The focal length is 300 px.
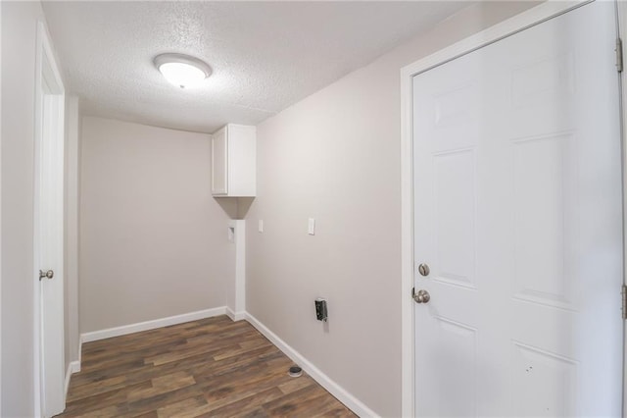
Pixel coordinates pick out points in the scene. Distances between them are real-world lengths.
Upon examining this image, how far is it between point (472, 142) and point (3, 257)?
182cm

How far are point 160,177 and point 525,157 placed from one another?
3.49 metres

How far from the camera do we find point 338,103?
2.17m

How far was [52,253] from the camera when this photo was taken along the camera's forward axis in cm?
200

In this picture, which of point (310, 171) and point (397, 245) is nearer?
point (397, 245)

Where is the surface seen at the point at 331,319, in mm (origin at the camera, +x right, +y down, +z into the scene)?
(138, 840, 2256)

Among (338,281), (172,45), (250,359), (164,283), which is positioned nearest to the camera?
(172,45)

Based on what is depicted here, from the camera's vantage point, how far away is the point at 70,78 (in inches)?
84.4

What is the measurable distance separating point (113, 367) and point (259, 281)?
1485 millimetres

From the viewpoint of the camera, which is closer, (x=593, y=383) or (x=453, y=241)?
(x=593, y=383)

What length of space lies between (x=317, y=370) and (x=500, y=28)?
2.46 m

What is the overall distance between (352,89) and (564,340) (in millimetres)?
1748

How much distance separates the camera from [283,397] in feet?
7.11

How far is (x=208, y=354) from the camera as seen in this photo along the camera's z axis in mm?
2803

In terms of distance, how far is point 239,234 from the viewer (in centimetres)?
368

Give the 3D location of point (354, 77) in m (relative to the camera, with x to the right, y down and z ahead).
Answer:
(0.28, -0.90, 2.03)

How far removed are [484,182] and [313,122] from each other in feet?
4.88

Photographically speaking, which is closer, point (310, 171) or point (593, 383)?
point (593, 383)

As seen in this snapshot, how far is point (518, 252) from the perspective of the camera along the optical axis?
122 cm

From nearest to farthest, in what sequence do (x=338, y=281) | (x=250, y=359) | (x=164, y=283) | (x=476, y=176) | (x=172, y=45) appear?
(x=476, y=176), (x=172, y=45), (x=338, y=281), (x=250, y=359), (x=164, y=283)

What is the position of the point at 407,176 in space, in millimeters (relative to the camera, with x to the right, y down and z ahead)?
(520, -182, 1646)

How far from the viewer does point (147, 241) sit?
11.2ft

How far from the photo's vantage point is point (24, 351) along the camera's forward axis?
118 cm
